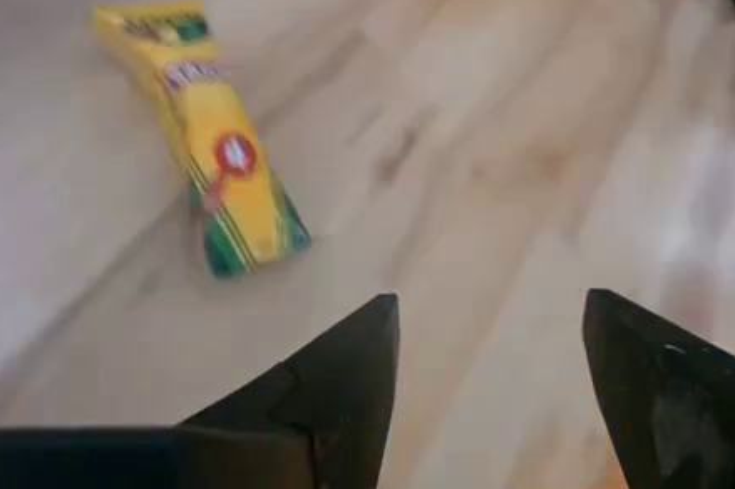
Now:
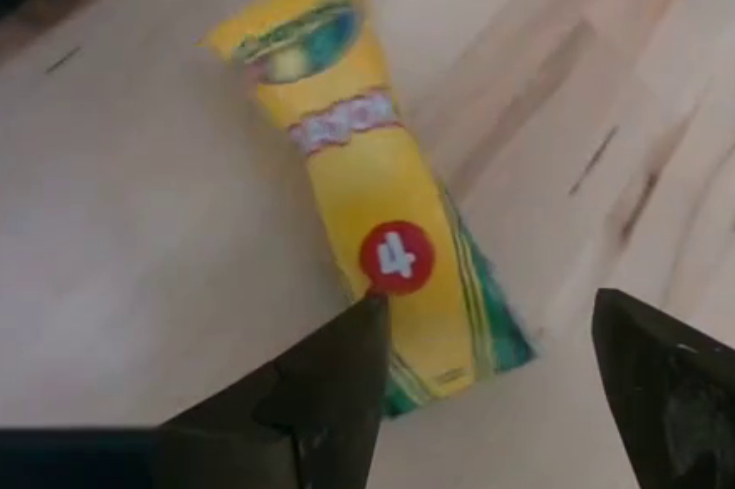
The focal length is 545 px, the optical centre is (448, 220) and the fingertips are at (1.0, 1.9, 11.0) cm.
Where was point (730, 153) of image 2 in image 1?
[472, 130]
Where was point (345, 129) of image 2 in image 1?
[195, 78]
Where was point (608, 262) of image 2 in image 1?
[374, 191]
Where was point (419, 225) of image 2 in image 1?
[248, 139]
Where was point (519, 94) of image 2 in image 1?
[310, 73]
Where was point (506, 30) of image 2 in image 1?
[302, 30]
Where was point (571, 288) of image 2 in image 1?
[345, 207]
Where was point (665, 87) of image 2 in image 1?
[420, 81]
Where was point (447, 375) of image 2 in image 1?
[262, 243]
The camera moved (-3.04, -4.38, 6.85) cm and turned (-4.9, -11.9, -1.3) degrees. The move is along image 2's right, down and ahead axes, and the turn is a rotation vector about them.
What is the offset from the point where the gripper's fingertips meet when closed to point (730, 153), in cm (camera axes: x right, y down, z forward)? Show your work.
In image 1: (472, 130)
Lens distortion: small
With the camera's turn undone = (472, 130) rotated by (4.9, 11.9, 1.3) degrees = (592, 79)
Parallax in x = 592 - 730 = -138 px
Pixels from centre = 592 - 448 = 144 px
Depth = (focal length * move right - pixels from centre * move ahead) / parallax = (545 * (-3.04) - 144 * 6.85) / (-138) = (-1656.8 - 986.4) / (-138) = -2643.2 / (-138) = 19.2 cm
Right of the camera = (x - centre x) * depth / focal length = (730 - 448) * 19.2 / 545 = 9.9 cm
Down from the camera = (y - centre y) * depth / focal length = (153 - 220) * 19.2 / 545 = -2.4 cm
Offset = (right, down, depth) - fingertips = (9.9, -2.4, 19.2) - (1.0, 1.9, 11.0) = (8.9, -4.3, 8.2) cm
Would the fingertips close on that exact spot? no
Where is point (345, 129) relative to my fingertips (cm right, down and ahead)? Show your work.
In image 1: (195, 78)
Lens distortion: small
With the camera's turn undone = (195, 78) rotated by (4.9, 11.9, 1.3) degrees = (321, 34)
Parallax in y = 34 - 129 = -95 px
Pixels from centre = 34 - 220 = -186 px
Depth = (focal length * move down - pixels from centre * move ahead) / parallax = (545 * (-4.38) - (-186) * 6.85) / (-95) = (-2387.1 - (-1274.1)) / (-95) = -1113 / (-95) = 11.7 cm
Right of the camera = (x - centre x) * depth / focal length = (345 - 448) * 11.7 / 545 = -2.2 cm
Down from the camera = (y - centre y) * depth / focal length = (129 - 220) * 11.7 / 545 = -2.0 cm
Offset = (right, down, depth) - fingertips = (-2.2, -2.0, 11.7) - (1.0, 1.9, 11.0) = (-3.2, -3.9, 0.7) cm
Would the fingertips close on that exact spot? no
